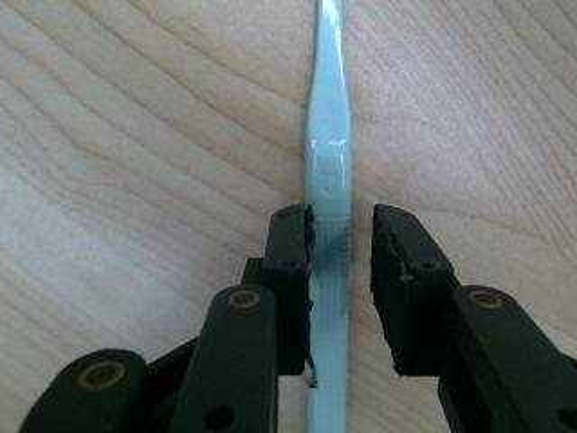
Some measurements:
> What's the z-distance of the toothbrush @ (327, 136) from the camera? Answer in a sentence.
Along the camera's viewing axis, the toothbrush @ (327, 136) is 104 mm out.
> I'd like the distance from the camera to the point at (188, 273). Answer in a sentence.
Looking through the camera, the point at (188, 273) is about 118 mm away.
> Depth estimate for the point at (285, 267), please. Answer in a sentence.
Measured from the camera, the point at (285, 267) is 71 mm away.
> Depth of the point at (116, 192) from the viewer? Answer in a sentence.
The point at (116, 192) appears at a camera distance of 111 mm.
